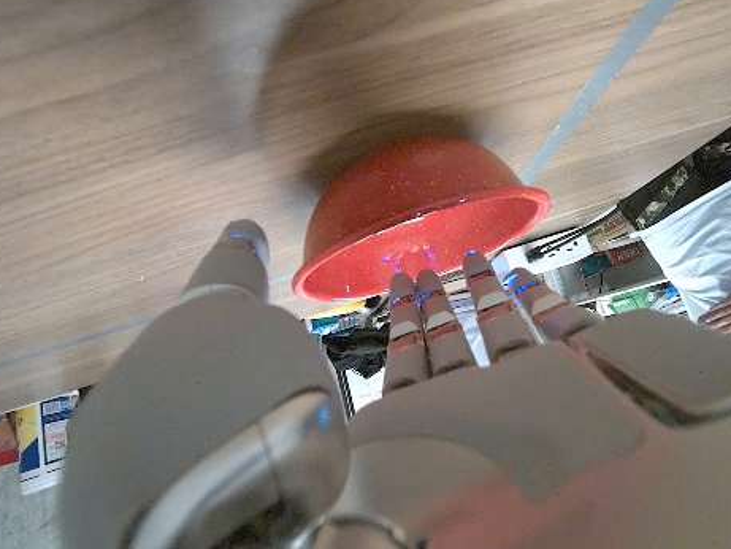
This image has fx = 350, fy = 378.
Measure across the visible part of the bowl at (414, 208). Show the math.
Physical size ≈ 10.6 cm
Opposite edges: (305, 244), (515, 177)
Size in the image = √((515 − 305)² + (244 − 177)²) = 220 px
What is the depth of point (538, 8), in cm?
13.7
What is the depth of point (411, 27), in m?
0.129
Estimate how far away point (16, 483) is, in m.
0.977
